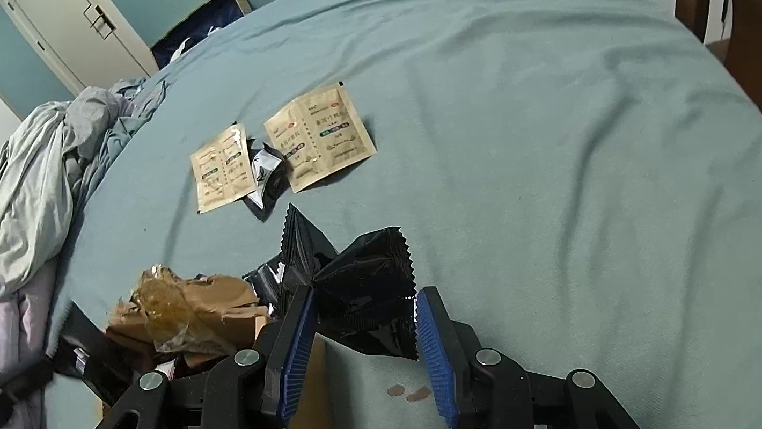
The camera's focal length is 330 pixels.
i need the depth for the tan sachet near (320, 134)
A) 17.4 cm B) 28.7 cm C) 47.4 cm
B
gripper aperture needed for the tan sachet near (320, 134)?
A) 7.9 cm B) 14.1 cm
A
